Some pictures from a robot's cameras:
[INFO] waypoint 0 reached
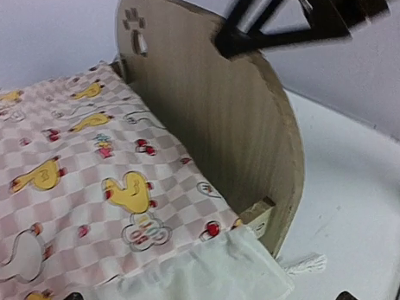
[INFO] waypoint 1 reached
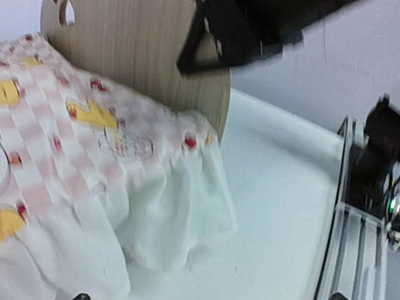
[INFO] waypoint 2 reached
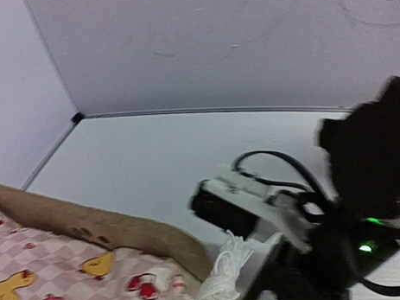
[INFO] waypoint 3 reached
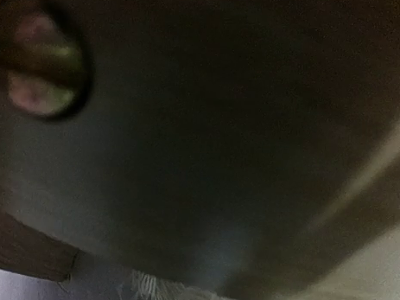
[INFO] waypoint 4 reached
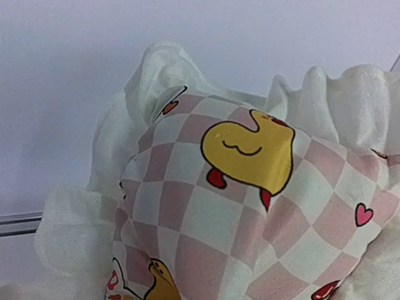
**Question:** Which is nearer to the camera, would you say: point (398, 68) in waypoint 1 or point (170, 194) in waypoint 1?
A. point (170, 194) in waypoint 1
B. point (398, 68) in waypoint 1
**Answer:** A

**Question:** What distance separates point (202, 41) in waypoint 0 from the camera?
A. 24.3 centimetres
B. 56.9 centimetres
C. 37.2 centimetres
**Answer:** A

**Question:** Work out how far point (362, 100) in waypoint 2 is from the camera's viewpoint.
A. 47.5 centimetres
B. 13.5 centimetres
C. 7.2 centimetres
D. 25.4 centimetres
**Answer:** A

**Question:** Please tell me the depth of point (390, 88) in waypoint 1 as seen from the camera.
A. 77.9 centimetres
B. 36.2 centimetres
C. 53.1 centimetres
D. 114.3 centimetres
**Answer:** C

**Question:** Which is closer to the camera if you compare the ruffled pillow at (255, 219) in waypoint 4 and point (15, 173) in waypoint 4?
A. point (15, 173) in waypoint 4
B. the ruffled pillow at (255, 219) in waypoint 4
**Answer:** B

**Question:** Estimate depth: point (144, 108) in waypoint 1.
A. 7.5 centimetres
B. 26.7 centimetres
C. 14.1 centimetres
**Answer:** B

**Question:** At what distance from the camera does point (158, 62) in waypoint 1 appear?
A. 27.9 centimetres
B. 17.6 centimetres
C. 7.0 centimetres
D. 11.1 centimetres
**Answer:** A

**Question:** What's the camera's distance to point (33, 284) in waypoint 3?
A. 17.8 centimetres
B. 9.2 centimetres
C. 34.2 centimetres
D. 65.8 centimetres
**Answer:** B

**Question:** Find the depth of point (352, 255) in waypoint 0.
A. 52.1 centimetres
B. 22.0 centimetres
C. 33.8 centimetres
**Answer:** C

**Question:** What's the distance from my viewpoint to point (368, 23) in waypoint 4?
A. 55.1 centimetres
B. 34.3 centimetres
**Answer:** A

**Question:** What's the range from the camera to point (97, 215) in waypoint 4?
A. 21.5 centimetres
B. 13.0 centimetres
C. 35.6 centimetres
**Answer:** B

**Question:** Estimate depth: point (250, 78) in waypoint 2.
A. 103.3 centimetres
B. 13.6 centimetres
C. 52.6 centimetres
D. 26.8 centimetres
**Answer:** C

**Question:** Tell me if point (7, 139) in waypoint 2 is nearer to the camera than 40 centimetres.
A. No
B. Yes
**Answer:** A

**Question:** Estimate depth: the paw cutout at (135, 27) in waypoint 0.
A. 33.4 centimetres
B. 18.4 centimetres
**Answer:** A

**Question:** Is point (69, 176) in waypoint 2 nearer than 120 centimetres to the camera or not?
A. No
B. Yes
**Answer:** B

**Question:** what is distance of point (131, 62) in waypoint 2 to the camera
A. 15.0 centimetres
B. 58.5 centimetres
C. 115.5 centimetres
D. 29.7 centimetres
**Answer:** B

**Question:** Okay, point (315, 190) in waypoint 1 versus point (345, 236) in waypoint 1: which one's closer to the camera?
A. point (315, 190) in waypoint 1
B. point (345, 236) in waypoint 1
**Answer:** B

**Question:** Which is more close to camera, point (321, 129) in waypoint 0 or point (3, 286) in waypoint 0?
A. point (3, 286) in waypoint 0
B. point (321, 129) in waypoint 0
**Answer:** A

